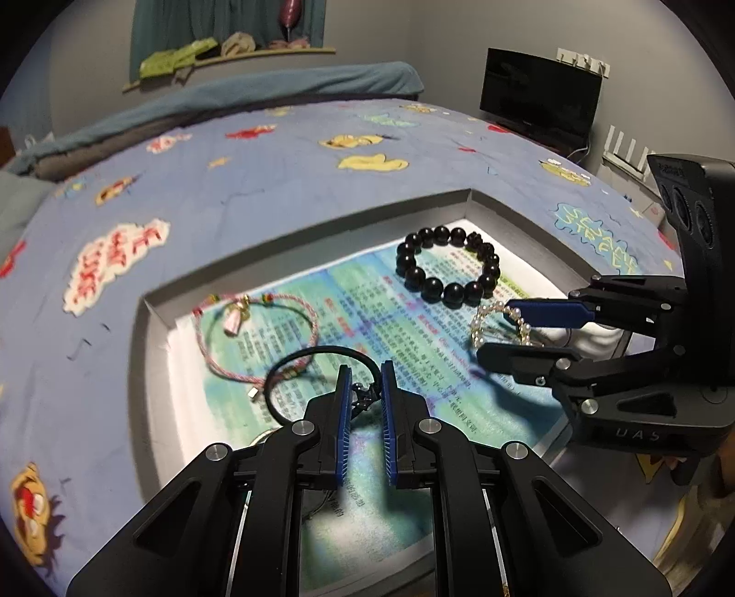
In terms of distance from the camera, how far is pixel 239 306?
174 mm

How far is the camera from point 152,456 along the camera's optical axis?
0.281 ft

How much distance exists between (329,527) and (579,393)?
0.385ft

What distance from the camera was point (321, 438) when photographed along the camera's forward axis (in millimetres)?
77

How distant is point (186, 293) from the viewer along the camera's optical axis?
6.27 inches

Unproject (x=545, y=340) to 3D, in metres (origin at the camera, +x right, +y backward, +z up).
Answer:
(0.120, -0.163, -0.025)

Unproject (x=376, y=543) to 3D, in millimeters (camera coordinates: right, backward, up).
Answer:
(4, -87, -100)

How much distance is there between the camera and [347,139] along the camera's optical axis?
462 mm

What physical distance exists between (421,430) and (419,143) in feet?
1.702

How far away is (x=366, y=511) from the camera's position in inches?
3.84

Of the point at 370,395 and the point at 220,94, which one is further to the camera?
the point at 220,94

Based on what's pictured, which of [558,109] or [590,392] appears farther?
[558,109]

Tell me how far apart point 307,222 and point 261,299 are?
0.102 m

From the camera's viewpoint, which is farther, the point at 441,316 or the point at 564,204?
the point at 564,204

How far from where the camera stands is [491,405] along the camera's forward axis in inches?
5.27

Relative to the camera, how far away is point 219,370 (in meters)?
0.142

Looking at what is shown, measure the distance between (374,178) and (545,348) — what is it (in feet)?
0.945

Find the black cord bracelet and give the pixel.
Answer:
(303, 356)
